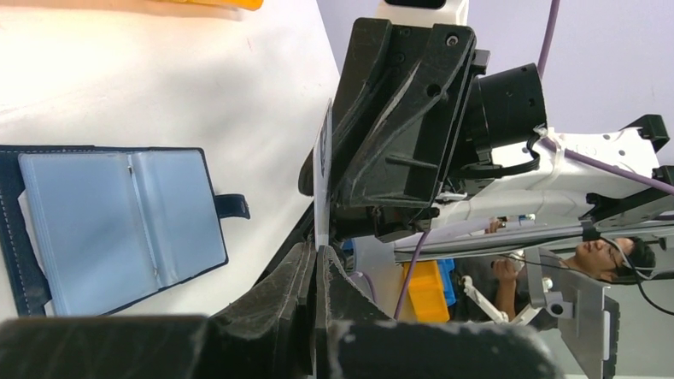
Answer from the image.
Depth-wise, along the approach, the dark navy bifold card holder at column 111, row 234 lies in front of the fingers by 0.05 m.
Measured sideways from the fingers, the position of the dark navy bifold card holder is 0.13 m to the left.
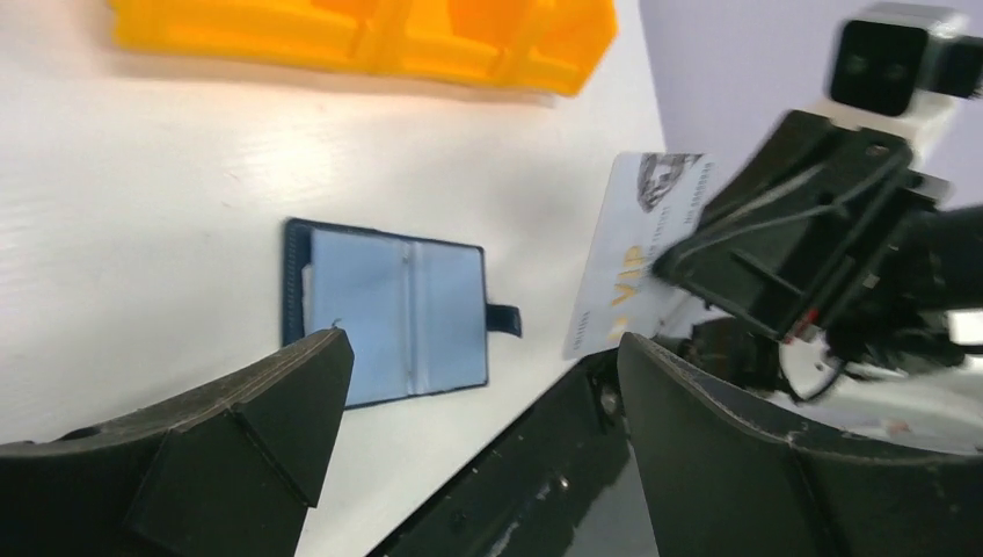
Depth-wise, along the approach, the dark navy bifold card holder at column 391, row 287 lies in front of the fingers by 0.11 m.
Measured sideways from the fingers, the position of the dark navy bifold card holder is 0.06 m to the left.
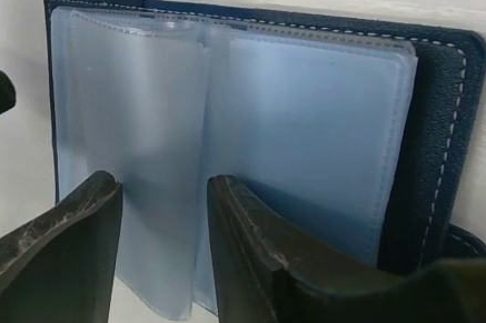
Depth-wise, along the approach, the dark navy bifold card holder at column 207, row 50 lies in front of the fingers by 0.03 m.
